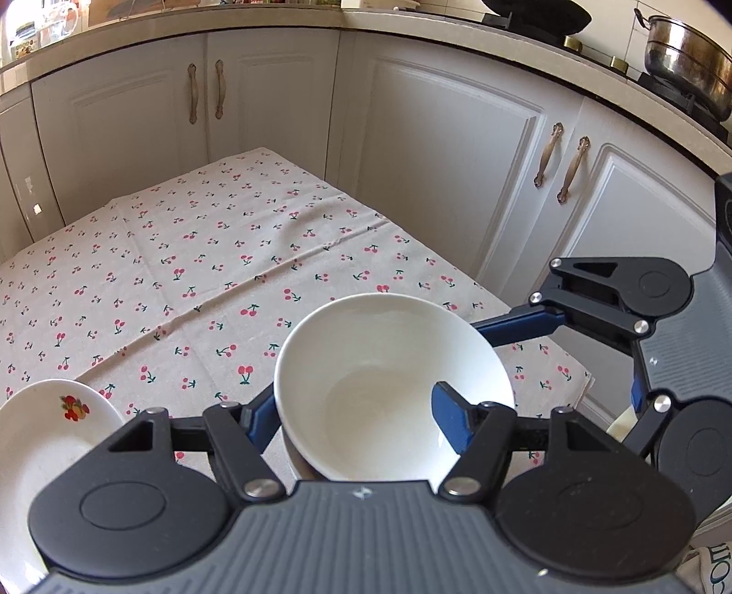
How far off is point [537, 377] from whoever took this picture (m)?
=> Approximately 0.277 m
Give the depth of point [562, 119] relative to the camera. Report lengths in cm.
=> Approximately 47.2 cm
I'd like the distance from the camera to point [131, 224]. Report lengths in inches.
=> Approximately 14.2 in
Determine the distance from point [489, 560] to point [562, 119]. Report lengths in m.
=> Approximately 0.670 m
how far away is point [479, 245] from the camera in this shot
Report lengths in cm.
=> Approximately 75.8 cm
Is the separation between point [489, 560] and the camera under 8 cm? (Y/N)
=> Y
